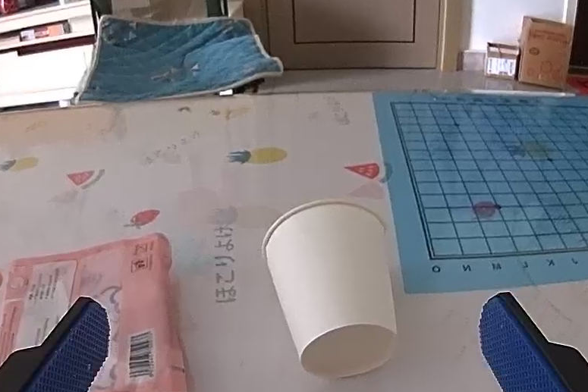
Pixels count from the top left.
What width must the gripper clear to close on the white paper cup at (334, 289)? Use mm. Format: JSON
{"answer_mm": 64}
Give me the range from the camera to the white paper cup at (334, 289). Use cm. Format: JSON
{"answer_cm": 23.5}
